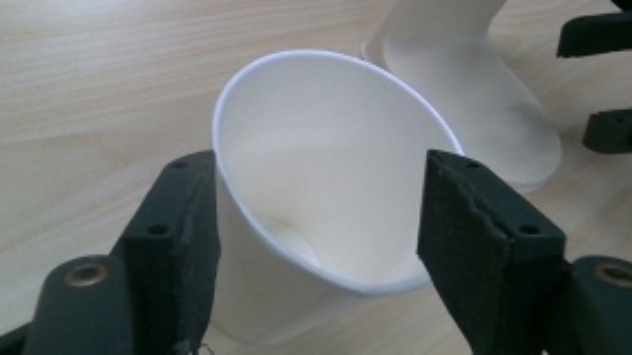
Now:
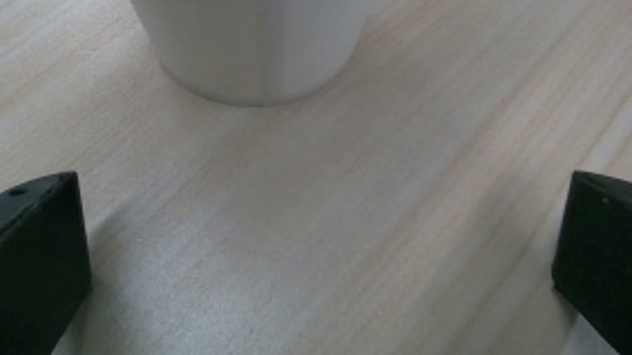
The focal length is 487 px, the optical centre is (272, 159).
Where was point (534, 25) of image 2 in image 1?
[419, 336]
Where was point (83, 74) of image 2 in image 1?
hidden
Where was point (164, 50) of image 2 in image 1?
hidden
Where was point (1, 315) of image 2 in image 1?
on the gripper
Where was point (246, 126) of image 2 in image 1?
[236, 354]
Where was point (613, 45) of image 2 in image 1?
out of view
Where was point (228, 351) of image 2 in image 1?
out of view
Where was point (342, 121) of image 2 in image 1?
out of view
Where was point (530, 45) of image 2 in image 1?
[412, 350]
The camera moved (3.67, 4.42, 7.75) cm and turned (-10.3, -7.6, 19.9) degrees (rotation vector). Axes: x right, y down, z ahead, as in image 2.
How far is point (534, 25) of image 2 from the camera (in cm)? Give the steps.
In image 1: (419, 336)
Lens distortion: small
Without the rotation = (419, 336) rotated by (10.3, 7.6, -19.9) degrees = (523, 179)
Parallax in y = 179 − 25 = 154 px
Pixels from centre = 179 − 159 = 20 px
Depth = (focal length × move down − pixels from centre × move ahead) ÷ parallax = (487 × 4.42 − 20 × 7.75) ÷ 154 = (2152.54 − 155) ÷ 154 = 1997.54 ÷ 154 = 13.0 cm
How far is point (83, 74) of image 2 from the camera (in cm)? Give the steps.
In image 1: hidden, so can't triangulate
Depth ≈ 12.0 cm
